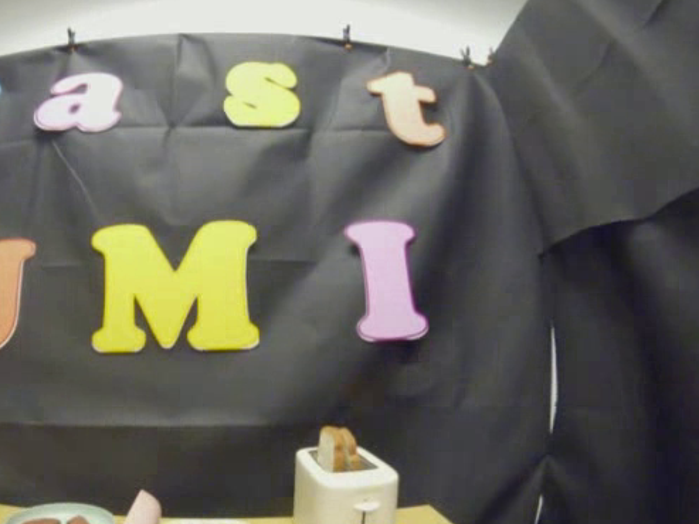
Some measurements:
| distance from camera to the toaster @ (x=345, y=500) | 529 mm |
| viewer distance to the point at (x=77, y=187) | 867 mm |
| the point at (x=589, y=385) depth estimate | 877 mm |
